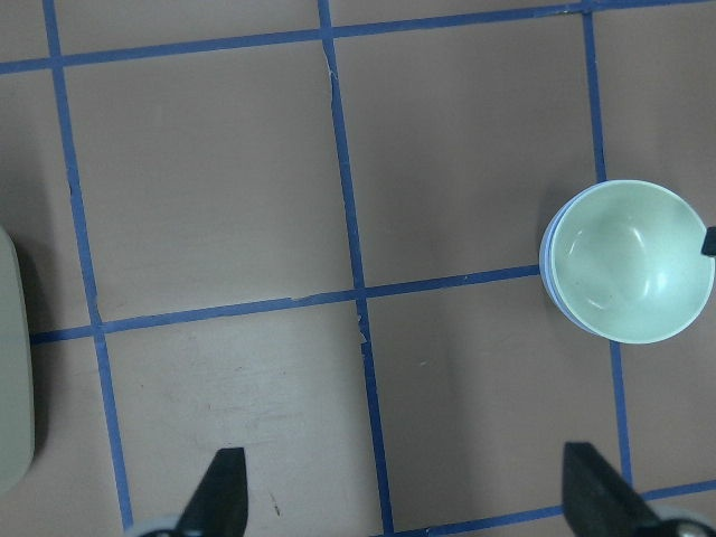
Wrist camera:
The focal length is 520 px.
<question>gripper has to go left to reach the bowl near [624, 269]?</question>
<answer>No</answer>
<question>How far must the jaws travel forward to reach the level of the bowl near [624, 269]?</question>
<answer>12.9 inches</answer>
